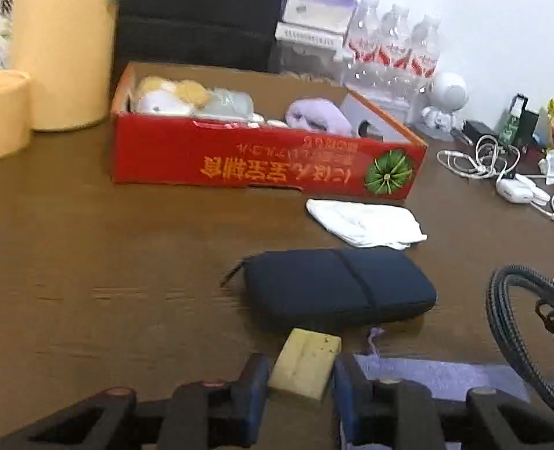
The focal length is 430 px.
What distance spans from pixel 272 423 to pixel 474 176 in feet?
1.742

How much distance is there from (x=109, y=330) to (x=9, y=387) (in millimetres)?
73

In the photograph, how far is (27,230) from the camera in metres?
0.307

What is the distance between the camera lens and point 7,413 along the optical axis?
17.9cm

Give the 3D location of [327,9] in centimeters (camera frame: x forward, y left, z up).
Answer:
(56.1, -6.7, 30.8)

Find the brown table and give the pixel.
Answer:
(15, 276)

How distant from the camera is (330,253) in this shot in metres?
0.311

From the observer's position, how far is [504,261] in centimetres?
42.0

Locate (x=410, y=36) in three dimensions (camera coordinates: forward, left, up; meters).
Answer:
(0.719, -0.238, 0.351)

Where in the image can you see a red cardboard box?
(265, 165)

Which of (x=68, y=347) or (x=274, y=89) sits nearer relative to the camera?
(x=68, y=347)

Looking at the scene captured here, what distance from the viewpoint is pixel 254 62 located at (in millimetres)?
623

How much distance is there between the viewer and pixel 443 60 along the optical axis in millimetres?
769

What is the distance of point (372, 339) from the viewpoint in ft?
0.913

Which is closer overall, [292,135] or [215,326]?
[215,326]

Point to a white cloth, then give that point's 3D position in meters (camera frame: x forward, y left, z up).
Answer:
(367, 223), at (0.395, -0.083, 0.002)

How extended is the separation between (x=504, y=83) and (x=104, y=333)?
2.951ft

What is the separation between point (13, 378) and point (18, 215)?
6.67 inches

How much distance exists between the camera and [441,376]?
254 mm

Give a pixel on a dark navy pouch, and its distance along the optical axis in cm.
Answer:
[341,290], 28.1 cm

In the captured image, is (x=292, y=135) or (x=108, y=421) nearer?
(x=108, y=421)

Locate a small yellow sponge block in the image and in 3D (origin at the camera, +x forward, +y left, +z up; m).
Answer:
(306, 363), at (0.135, -0.009, -0.044)

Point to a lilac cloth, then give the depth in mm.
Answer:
(439, 377), 254 mm
